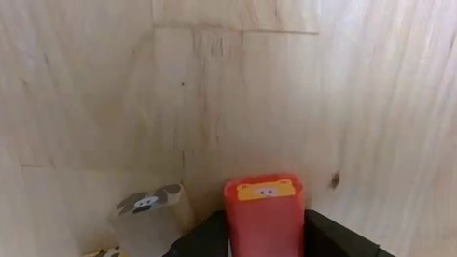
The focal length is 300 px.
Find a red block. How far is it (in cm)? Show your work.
Pixel: (265, 245)
Edge pixels: (232, 255), (303, 254)
Size in the image = sqrt((303 - 232)**2 + (255 - 254)**2) = 71 px
Real size ~ 2.2 cm
Distance = focal length * real size / size in the image = 300 * 2.2 / 71 = 9.3 cm
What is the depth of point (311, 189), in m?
0.10
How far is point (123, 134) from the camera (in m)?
0.09
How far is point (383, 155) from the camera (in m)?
0.10
